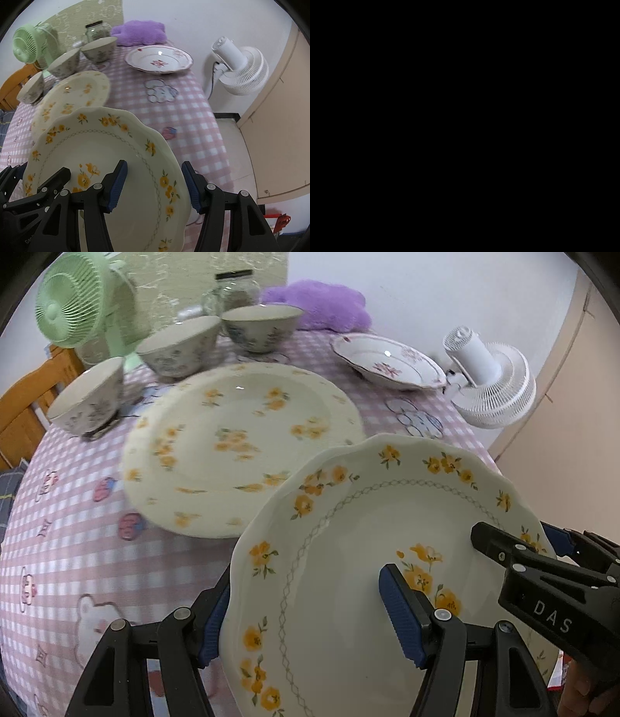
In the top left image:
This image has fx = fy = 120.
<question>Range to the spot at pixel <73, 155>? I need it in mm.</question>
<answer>approximately 127 mm</answer>
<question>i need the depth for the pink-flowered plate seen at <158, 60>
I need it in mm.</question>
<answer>approximately 296 mm</answer>
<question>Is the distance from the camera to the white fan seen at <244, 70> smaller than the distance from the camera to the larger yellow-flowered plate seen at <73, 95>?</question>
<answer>no</answer>
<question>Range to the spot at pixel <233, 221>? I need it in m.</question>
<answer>approximately 0.051 m</answer>
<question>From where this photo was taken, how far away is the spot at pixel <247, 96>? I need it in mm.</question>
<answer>approximately 770 mm</answer>
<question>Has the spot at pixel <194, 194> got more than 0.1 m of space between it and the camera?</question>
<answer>no</answer>
